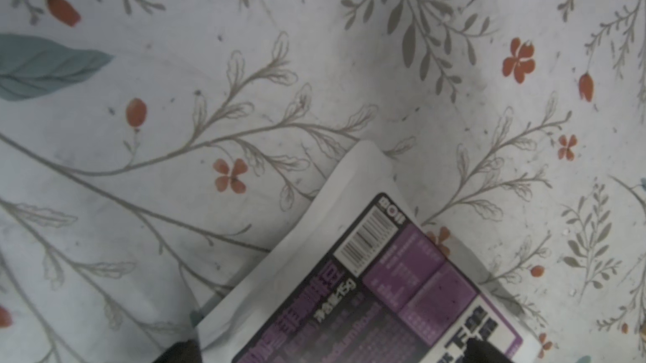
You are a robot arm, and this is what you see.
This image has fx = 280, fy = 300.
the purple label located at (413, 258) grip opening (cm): 2
